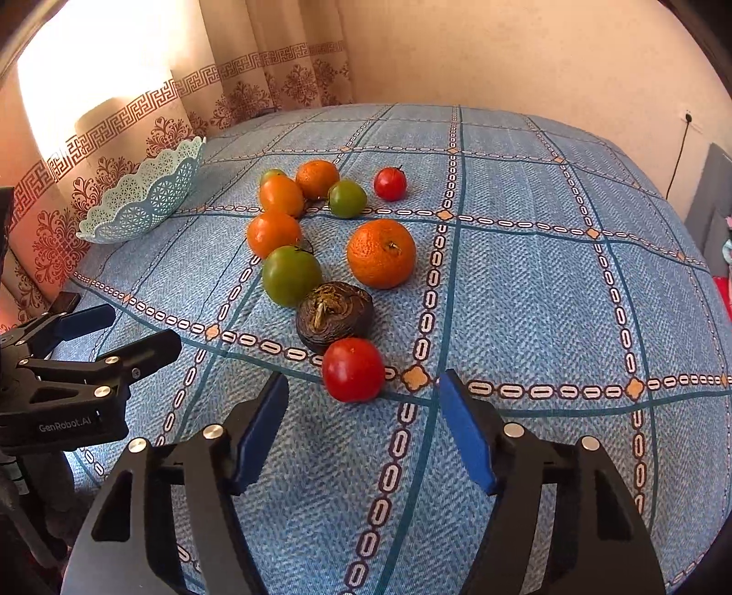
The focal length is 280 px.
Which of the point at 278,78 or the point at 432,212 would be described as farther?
the point at 278,78

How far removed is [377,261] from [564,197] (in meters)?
0.201

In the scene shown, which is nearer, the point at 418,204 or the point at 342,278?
the point at 342,278

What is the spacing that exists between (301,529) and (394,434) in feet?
0.202

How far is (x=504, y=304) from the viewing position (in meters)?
0.147

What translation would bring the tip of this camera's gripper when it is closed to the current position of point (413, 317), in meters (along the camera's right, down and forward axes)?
(0.026, -0.028, 0.022)

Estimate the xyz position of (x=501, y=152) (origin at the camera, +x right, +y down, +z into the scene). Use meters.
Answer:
(0.158, -0.172, 0.263)

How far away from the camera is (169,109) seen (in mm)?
360

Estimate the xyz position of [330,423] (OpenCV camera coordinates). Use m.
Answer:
(-0.015, 0.056, 0.122)

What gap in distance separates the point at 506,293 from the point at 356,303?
3.47 inches

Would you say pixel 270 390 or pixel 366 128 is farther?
pixel 366 128

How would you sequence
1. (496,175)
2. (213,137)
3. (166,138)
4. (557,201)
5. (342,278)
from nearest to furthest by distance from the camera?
(342,278) < (557,201) < (496,175) < (166,138) < (213,137)

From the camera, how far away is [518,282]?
0.504 feet

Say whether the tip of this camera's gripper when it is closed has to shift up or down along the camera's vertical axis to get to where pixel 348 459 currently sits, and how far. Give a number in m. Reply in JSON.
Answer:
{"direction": "down", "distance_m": 0.032}

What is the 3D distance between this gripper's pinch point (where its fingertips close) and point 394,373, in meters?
0.014

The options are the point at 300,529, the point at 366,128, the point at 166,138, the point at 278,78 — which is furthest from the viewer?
the point at 278,78

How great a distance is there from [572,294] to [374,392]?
0.133 metres

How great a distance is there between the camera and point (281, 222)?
0.178 meters

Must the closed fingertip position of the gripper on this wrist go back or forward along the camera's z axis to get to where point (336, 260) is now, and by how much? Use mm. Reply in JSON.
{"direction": "forward", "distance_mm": 56}

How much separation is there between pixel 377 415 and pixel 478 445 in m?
0.059

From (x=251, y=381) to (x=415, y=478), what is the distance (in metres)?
0.096

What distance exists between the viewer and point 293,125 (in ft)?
1.305

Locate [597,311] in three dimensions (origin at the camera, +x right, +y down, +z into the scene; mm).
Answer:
(143, 6, 129)

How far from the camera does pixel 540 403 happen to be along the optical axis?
109mm

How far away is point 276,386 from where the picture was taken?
10.1 cm

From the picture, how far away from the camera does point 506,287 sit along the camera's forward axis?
15.3cm

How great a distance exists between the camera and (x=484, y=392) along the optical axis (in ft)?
0.393
